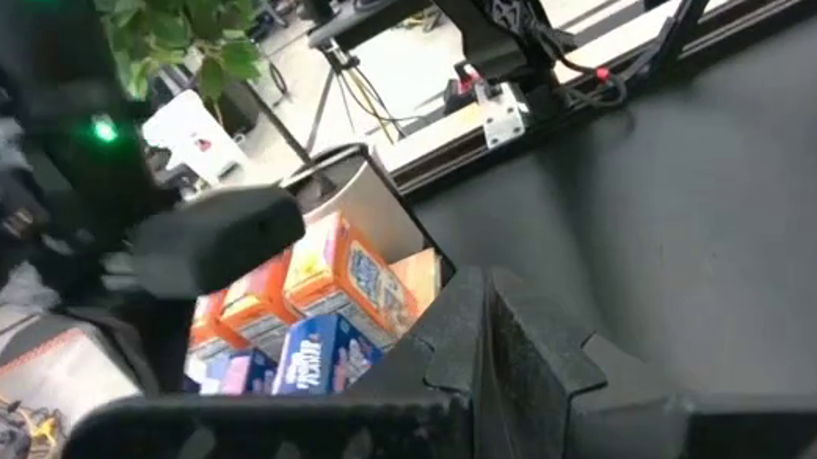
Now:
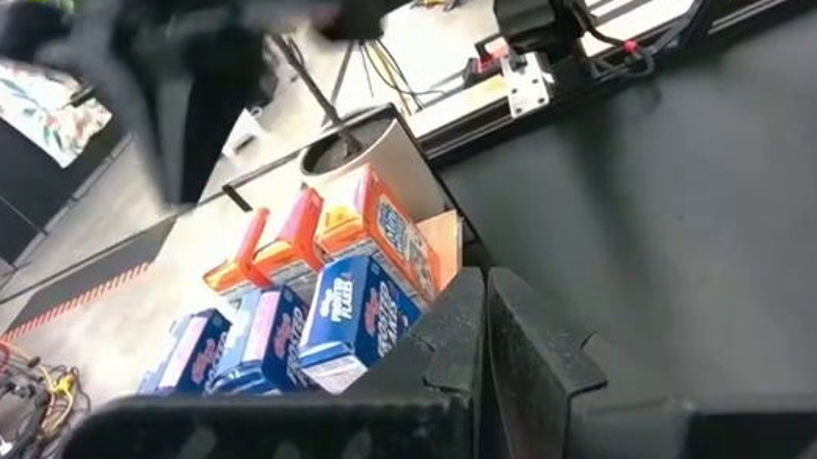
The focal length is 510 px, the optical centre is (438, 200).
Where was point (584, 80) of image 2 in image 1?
[558, 109]
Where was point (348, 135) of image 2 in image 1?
[321, 176]
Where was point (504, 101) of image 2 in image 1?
[479, 131]
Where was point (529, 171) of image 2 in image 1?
[507, 203]
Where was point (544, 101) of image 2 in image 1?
[520, 130]
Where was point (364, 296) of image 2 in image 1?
[333, 359]
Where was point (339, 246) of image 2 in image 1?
[309, 300]
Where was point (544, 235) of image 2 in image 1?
[524, 271]
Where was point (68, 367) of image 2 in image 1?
[50, 410]
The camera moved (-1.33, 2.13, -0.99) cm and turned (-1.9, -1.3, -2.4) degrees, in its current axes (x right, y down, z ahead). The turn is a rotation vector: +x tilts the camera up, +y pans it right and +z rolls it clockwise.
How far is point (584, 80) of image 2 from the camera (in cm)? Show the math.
Same point in image 1: (558, 109)
Lens distortion: small
Without the rotation = (558, 109) rotated by (1.9, 1.3, 2.4) degrees = (575, 96)
Shift in y = 96 - 80 = 16 px
Pixels from centre = 96 - 200 = -104 px
Depth = (focal length × move down - pixels from centre × move ahead) / shift = (510 × 2.13 - (-104) × (-0.99)) / 16 = (1086.3 - 102.96) / 16 = 983.34 / 16 = 61.5 cm
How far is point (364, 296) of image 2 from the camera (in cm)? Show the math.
Same point in image 1: (333, 359)
Lens distortion: small
Without the rotation = (333, 359) rotated by (1.9, 1.3, 2.4) degrees = (340, 336)
Shift in y = 336 - 296 = 40 px
Pixels from centre = 336 - 200 = 136 px
Depth = (focal length × move down - pixels from centre × move ahead) / shift = (510 × 2.13 - 136 × (-0.99)) / 40 = (1086.3 - (-134.64)) / 40 = 1220.94 / 40 = 30.5 cm
